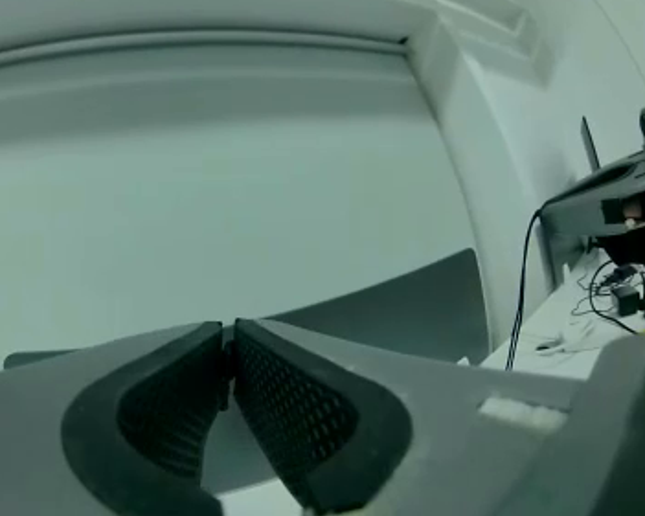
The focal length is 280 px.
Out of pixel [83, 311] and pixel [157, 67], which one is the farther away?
pixel [157, 67]
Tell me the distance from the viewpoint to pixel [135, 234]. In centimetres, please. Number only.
51.2
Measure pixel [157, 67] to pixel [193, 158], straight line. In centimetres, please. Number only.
30.8
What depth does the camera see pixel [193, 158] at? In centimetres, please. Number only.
57.9
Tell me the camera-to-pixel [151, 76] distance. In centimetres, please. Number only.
52.7
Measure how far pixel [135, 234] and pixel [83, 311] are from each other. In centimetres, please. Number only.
20.4
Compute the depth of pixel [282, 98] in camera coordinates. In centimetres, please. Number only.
70.5
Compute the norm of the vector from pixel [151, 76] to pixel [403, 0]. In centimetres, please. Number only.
90.2
